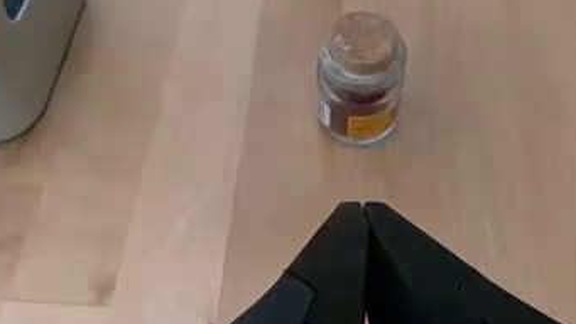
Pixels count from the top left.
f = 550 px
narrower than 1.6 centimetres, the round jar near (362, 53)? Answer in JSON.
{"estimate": false}

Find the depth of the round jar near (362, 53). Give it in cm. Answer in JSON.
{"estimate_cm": 22.9}

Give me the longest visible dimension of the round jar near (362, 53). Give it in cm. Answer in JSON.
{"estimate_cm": 6.3}

